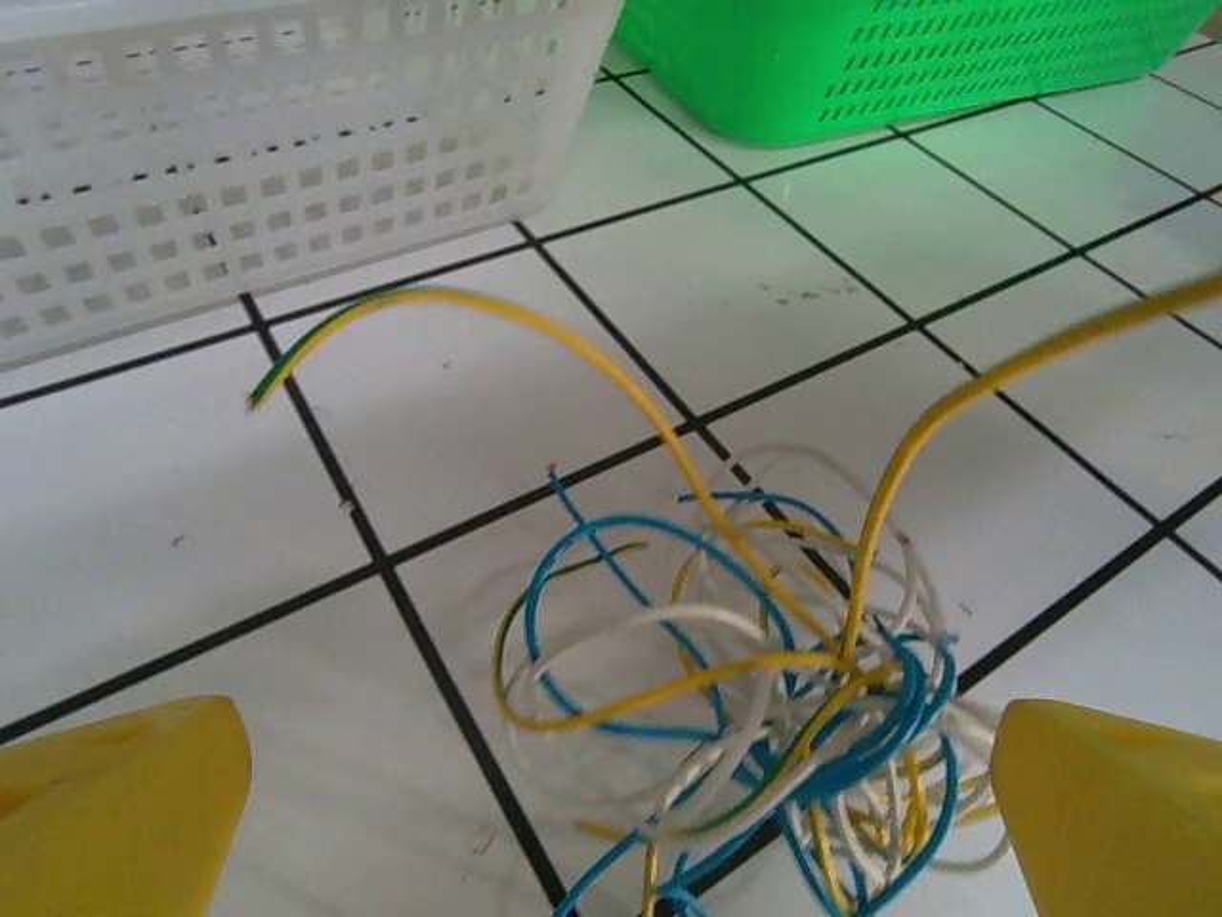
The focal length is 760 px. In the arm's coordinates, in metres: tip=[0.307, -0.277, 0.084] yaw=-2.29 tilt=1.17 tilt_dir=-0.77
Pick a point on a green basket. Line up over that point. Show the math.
Green basket: at (774, 71)
Spot straight below the gripper: (574, 876)
Error right in the picture ≈ 0.066 m
Error up in the picture ≈ 0.276 m
Picture right, in the arm's axes = (cos(yaw), sin(yaw)) = (cos(-2.29), sin(-2.29)) = (-0.659, -0.752)
Picture up, in the arm's axes = (-sin(yaw), cos(yaw)) = (0.752, -0.659)
Move = error right × picture right + error up × picture up = 0.066 × (-0.659, -0.752) + 0.276 × (0.752, -0.659) = (0.164, -0.232) m
Goal = tip + move = (0.307, -0.277) + (0.164, -0.232) = (0.471, -0.509) m
Distance to move = √(0.164² + (-0.232)²) = 0.284 m
Already lined up (within 0.02 m)? 0.284 ≥ 0.02, so no
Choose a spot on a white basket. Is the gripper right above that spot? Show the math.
White basket: at (201, 153)
Spot straight below the gripper: (574, 876)
Error right in the picture ≈ -0.102 m
Error up in the picture ≈ 0.142 m
Picture right, in the arm's axes = (cos(yaw), sin(yaw)) = (cos(-2.29), sin(-2.29)) = (-0.659, -0.752)
Picture up, in the arm's axes = (-sin(yaw), cos(yaw)) = (0.752, -0.659)
Move = error right × picture right + error up × picture up = -0.102 × (-0.659, -0.752) + 0.142 × (0.752, -0.659) = (0.174, -0.017) m
Goal = tip + move = (0.307, -0.277) + (0.174, -0.017) = (0.481, -0.294) m
Distance to move = √(0.174² + (-0.017)²) = 0.175 m
Lined up (within 0.02 m)? 0.175 ≥ 0.02, so no
